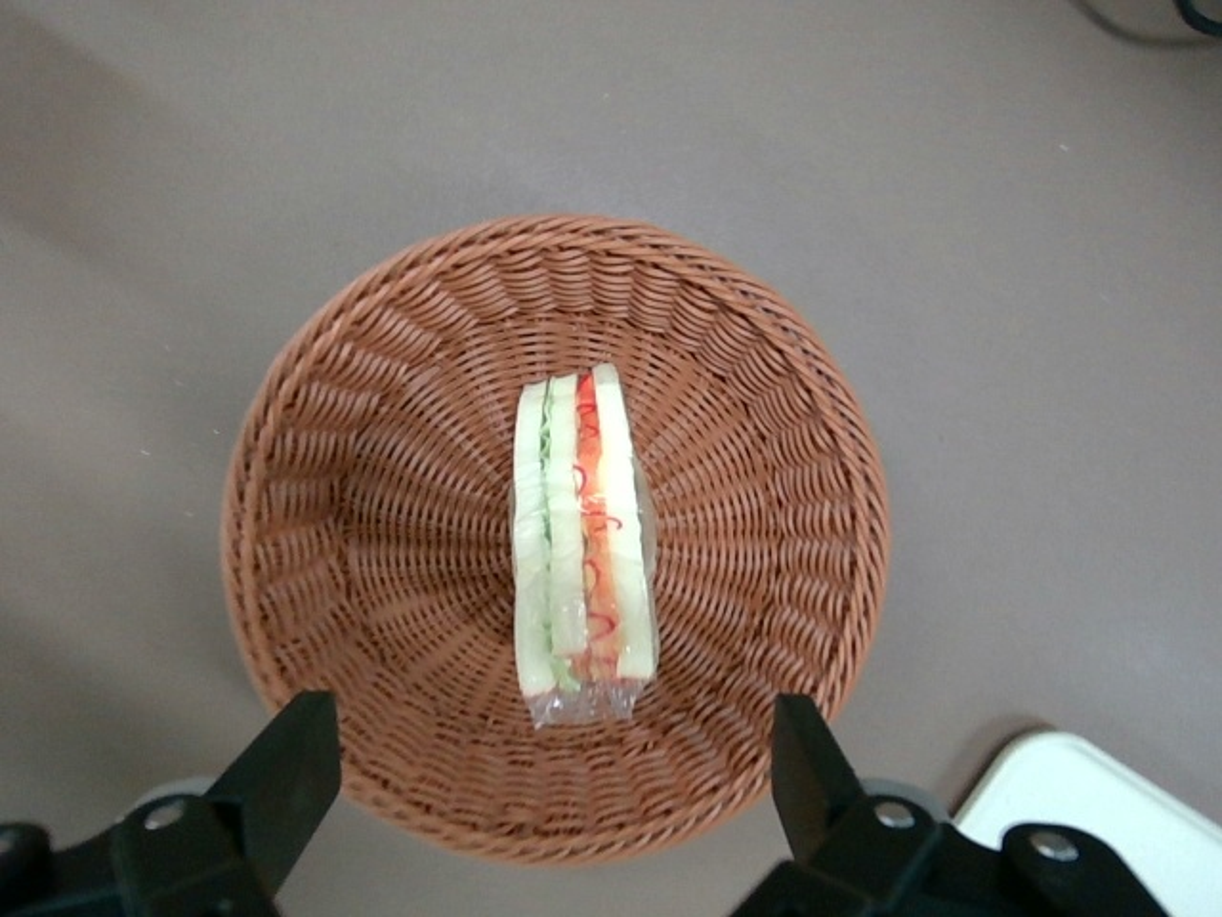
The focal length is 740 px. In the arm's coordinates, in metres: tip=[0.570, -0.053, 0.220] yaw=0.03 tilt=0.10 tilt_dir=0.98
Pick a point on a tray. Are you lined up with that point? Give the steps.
Tray: pixel (1110, 805)
Where the gripper would land: (564, 590)
Error right in the image ≈ 0.300 m
Error up in the image ≈ -0.161 m
Image right, in the arm's axes = (cos(yaw), sin(yaw)) = (cos(0.03), sin(0.03)) = (1.000, 0.030)
Image up, in the arm's axes = (-sin(yaw), cos(yaw)) = (-0.030, 1.000)
Move = error right * image right + error up * image up = 0.300 * (1.000, 0.030) + (-0.161) * (-0.030, 1.000) = (0.305, -0.152) m
New position = tip + move = (0.570, -0.053) + (0.305, -0.152) = (0.875, -0.205) m
Distance to move = sqrt(0.305^2 + (-0.152)^2) = 0.341 m
Lined up (within 0.02 m)? 0.341 >= 0.02, so no
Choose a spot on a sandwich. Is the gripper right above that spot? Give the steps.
Sandwich: pixel (583, 554)
Where the gripper would land: (564, 590)
Error right in the image ≈ 0.007 m
Error up in the image ≈ 0.011 m
Image right, in the arm's axes = (cos(yaw), sin(yaw)) = (cos(0.03), sin(0.03)) = (1.000, 0.030)
Image up, in the arm's axes = (-sin(yaw), cos(yaw)) = (-0.030, 1.000)
Move = error right * image right + error up * image up = 0.007 * (1.000, 0.030) + 0.011 * (-0.030, 1.000) = (0.007, 0.011) m
New position = tip + move = (0.570, -0.053) + (0.007, 0.011) = (0.577, -0.042) m
Distance to move = sqrt(0.007^2 + 0.011^2) = 0.013 m
Lined up (within 0.02 m)? 0.013 < 0.02, so yes
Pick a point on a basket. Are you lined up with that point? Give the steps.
Basket: pixel (287, 518)
Where the gripper would land: (564, 590)
Error right in the image ≈ -0.126 m
Error up in the image ≈ 0.018 m
Image right, in the arm's axes = (cos(yaw), sin(yaw)) = (cos(0.03), sin(0.03)) = (1.000, 0.030)
Image up, in the arm's axes = (-sin(yaw), cos(yaw)) = (-0.030, 1.000)
Move = error right * image right + error up * image up = -0.126 * (1.000, 0.030) + 0.018 * (-0.030, 1.000) = (-0.127, 0.014) m
New position = tip + move = (0.570, -0.053) + (-0.127, 0.014) = (0.443, -0.039) m
Distance to move = sqrt((-0.127)^2 + 0.014^2) = 0.128 m
Lined up (within 0.02 m)? 0.128 >= 0.02, so no
